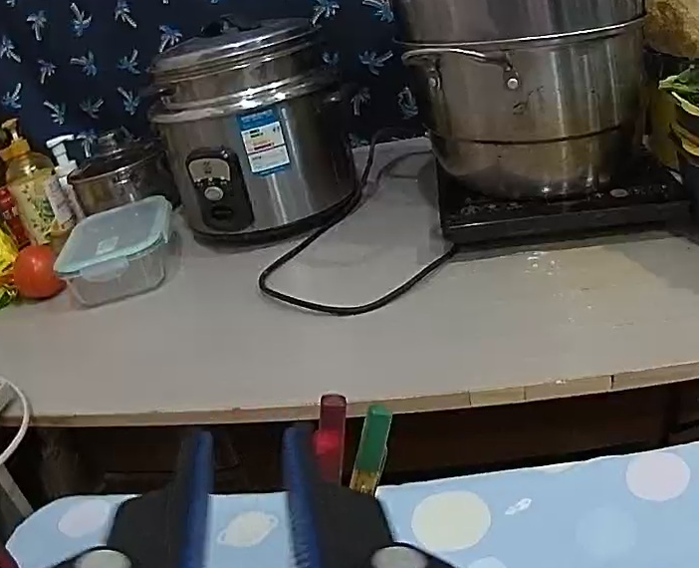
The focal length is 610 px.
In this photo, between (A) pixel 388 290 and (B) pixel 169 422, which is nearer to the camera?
(B) pixel 169 422

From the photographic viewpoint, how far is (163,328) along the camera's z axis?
2.113 feet

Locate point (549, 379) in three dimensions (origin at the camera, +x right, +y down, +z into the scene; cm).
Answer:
(15.7, 7.2, 46.1)

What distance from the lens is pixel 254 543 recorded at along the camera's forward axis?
412mm

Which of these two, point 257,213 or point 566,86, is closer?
point 566,86

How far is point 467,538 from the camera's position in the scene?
1.251 feet

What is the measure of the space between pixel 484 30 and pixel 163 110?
1.331 ft

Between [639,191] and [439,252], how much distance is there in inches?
9.24

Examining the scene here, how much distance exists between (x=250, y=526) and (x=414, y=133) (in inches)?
30.32

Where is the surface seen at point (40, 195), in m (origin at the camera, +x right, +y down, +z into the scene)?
(-0.484, -0.143, 0.882)

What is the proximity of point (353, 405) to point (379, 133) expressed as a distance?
64.5 cm

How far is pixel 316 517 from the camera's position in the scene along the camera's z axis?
9.3cm

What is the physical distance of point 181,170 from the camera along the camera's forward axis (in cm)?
73.7

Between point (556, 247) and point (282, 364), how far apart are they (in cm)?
31.4

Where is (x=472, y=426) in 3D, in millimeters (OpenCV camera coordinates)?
(116, 130, 555)

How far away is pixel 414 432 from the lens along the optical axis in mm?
552

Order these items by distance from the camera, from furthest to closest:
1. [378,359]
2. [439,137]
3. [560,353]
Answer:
[439,137] → [378,359] → [560,353]

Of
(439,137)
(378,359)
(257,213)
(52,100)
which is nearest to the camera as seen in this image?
(378,359)

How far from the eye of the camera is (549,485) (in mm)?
406

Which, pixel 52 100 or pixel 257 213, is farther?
pixel 52 100

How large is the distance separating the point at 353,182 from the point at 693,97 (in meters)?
0.45

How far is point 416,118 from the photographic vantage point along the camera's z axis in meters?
1.02

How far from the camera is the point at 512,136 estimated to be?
593 mm
